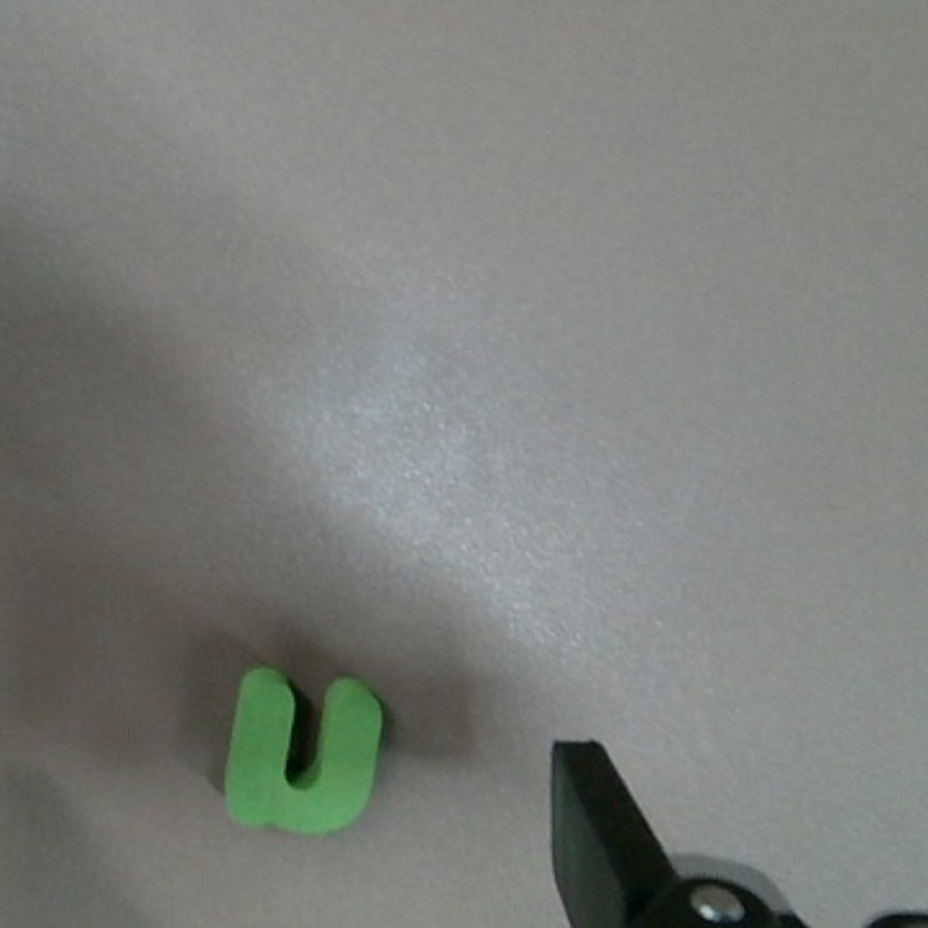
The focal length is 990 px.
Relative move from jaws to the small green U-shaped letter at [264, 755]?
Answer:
It needs 0.1 cm right, 0.4 cm up and 0.5 cm back.
